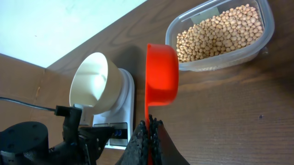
Prompt: The white wall at column 68, row 23 is how far from the camera in centimetres?
Response: Somewhere near 60.3 cm.

Prompt: distance from camera to pixel column 27, row 59 in centimetres?
Response: 89.9 cm.

Prompt: What is the distance between the camera and pixel column 280, row 11 in centimetres?
Response: 24.9 cm.

Prompt: What's the distance to pixel column 211, row 19 from the camera position in centimetres?
Response: That's 26.9 cm.

Prompt: Pixel column 35, row 89 is less than 70 cm from camera, true?
Response: No

Prompt: How far away from the viewer does pixel column 125, row 93 sit in centimetres?
Response: Pixel column 125, row 93 sits about 37.7 cm away.

